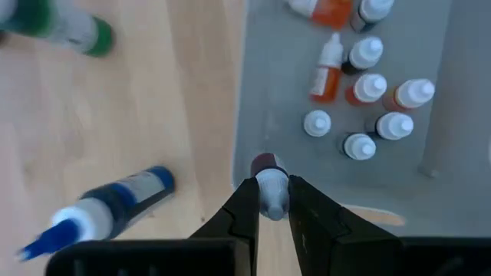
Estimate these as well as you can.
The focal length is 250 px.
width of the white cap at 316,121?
It measures about 2.0 cm.

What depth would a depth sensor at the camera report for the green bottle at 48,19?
Depth: 16.5 cm.

